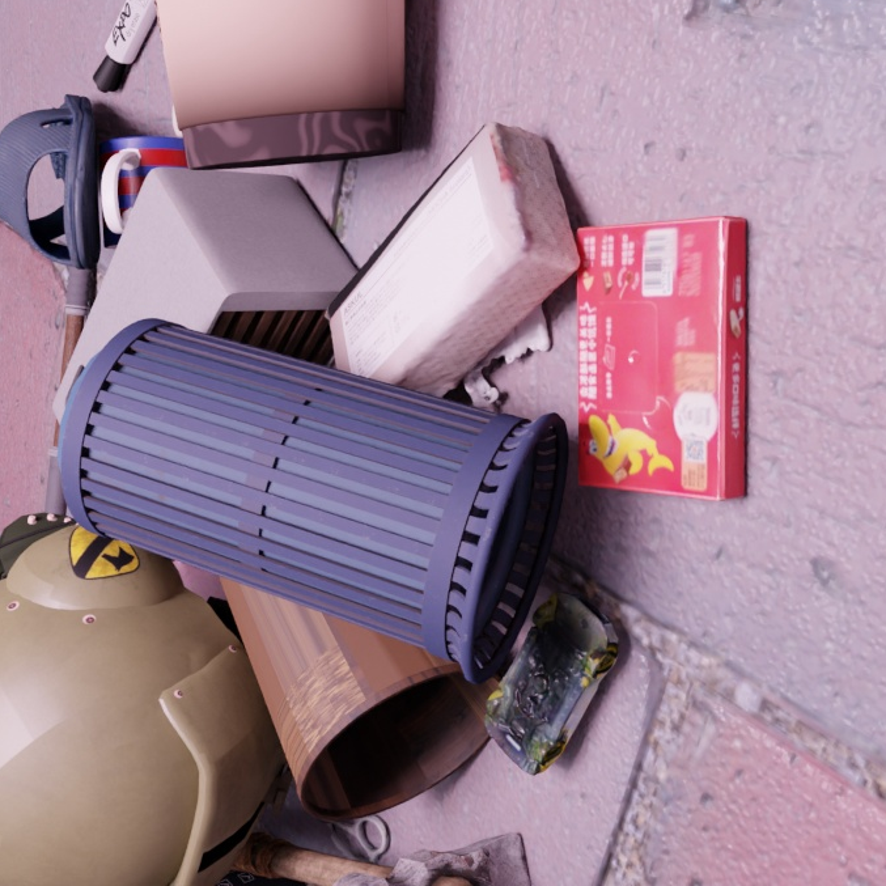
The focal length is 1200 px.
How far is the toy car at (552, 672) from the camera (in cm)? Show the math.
Edges: (592, 608), (507, 756)
Physical size ≈ 9.2 cm
Size in the image = √((592 − 507)² + (756 − 608)²) = 171 px
Depth = focal length × physical size / size in the image = 1200 × 9.2 / 171 = 64.6 cm
